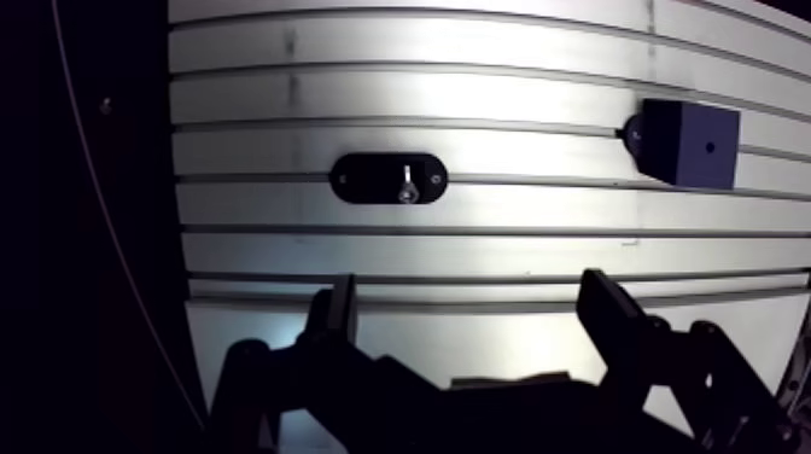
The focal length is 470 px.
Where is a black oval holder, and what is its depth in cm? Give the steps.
Pixel: (361, 179)
Endpoints: (328, 178), (448, 178)
Size in pixels = 448 - 328 = 120 px
Actual size ~ 10.6 cm
Depth = focal length * actual size / size in pixels = 470 * 10.6 / 120 = 41.5 cm
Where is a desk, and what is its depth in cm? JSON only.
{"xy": [483, 254], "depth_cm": 43.8}
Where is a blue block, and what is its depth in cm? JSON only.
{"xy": [676, 137], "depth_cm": 33.7}
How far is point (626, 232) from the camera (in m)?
0.435
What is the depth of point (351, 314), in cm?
14.5
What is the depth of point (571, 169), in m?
0.413
